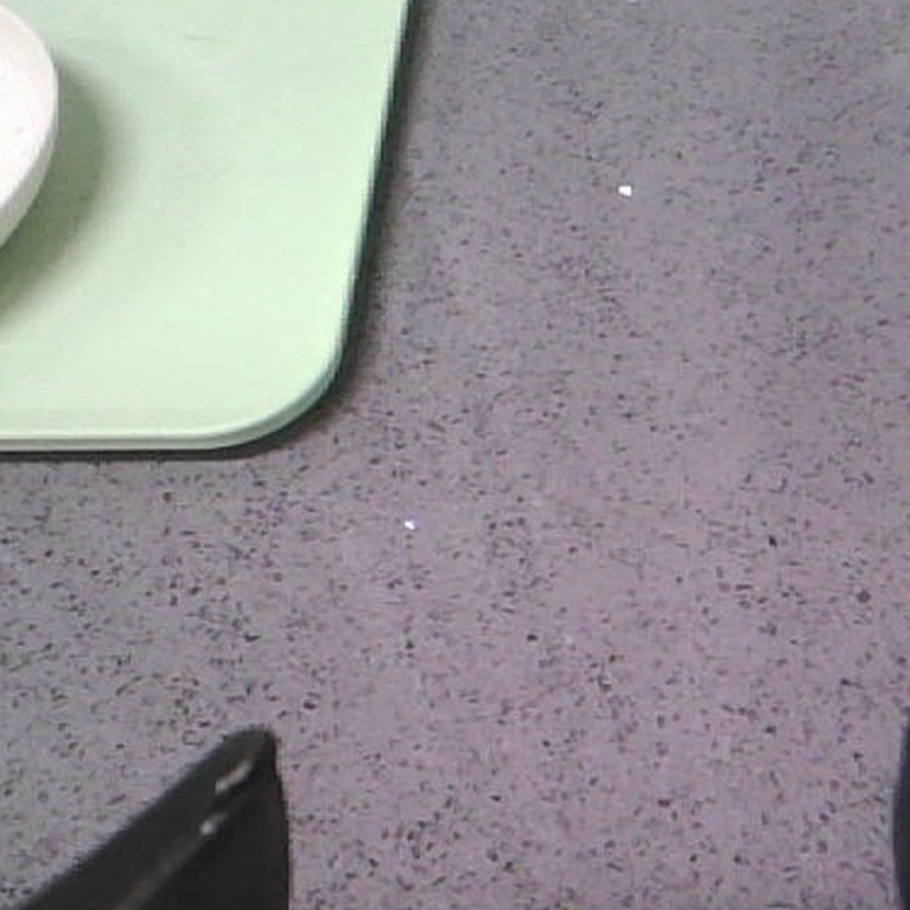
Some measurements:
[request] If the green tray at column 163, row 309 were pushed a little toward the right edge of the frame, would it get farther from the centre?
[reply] no
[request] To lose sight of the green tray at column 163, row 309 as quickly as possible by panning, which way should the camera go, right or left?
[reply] right
